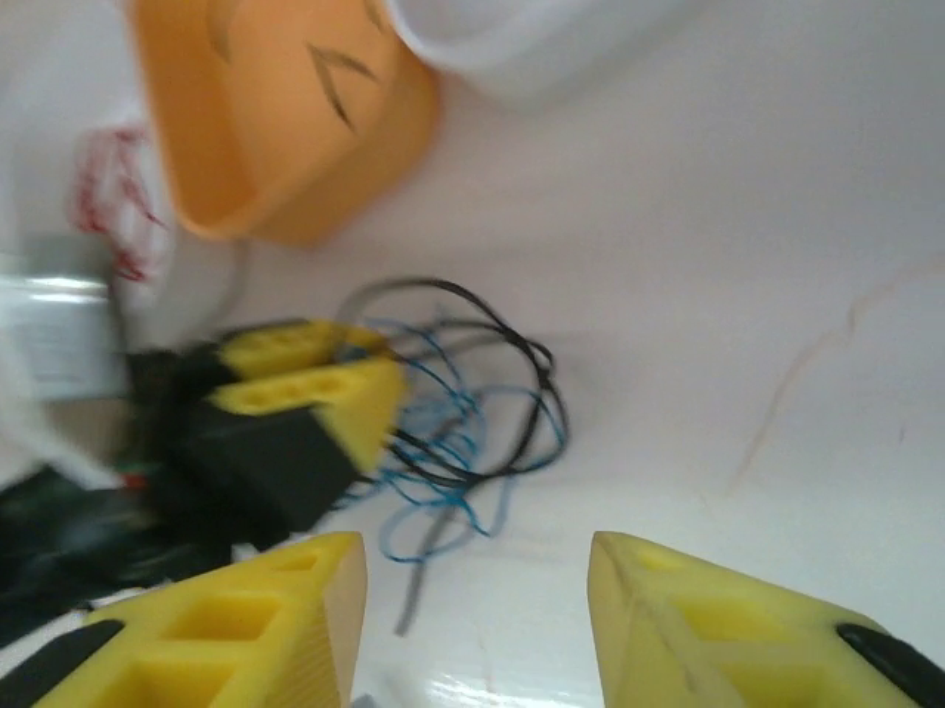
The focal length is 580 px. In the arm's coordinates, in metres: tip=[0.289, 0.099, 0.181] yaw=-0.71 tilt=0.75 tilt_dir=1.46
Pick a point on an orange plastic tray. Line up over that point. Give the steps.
Orange plastic tray: pixel (293, 106)
Spot straight below the gripper: (667, 481)
Gap right in the image: about -0.229 m
Gap up in the image: about 0.234 m
Image right, in the arm's axes = (cos(yaw), sin(yaw)) = (cos(-0.71), sin(-0.71)) = (0.758, -0.652)
Image up, in the arm's axes = (-sin(yaw), cos(yaw)) = (0.652, 0.758)
Move = gap right * image right + gap up * image up = -0.229 * (0.758, -0.652) + 0.234 * (0.652, 0.758) = (-0.021, 0.327) m
Target = tip + move = (0.289, 0.099) + (-0.021, 0.327) = (0.268, 0.426) m
Length of the move = sqrt((-0.021)^2 + 0.327^2) = 0.328 m
Lined up to begin with (within 0.02 m)? 0.328 >= 0.02, so no
